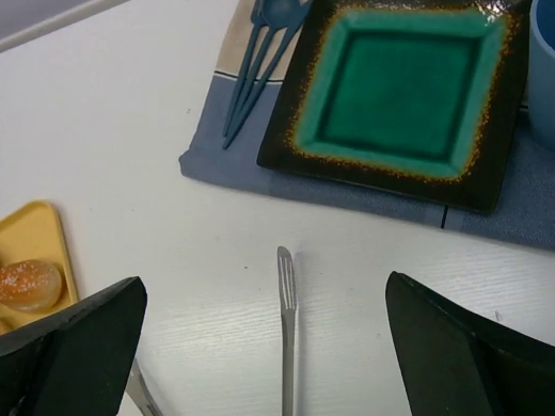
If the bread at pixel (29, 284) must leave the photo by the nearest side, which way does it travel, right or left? left
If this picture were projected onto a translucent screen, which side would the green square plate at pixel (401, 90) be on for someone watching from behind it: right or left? left
